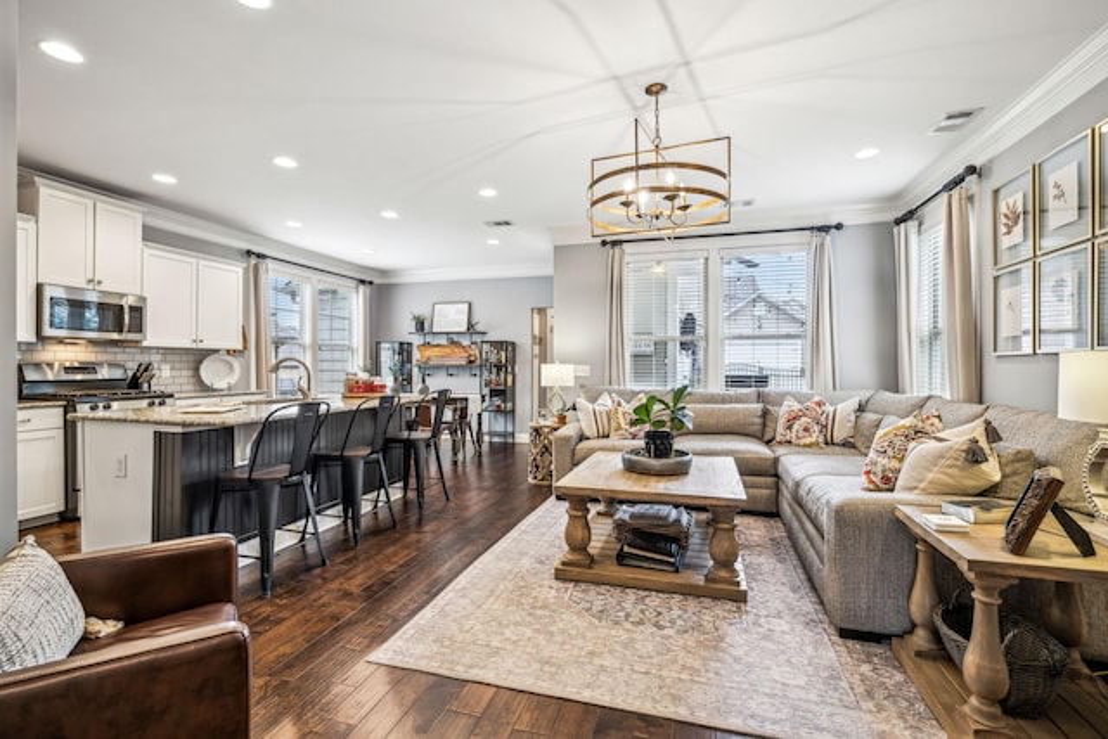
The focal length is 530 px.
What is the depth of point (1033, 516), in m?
1.662
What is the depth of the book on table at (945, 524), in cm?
195.9
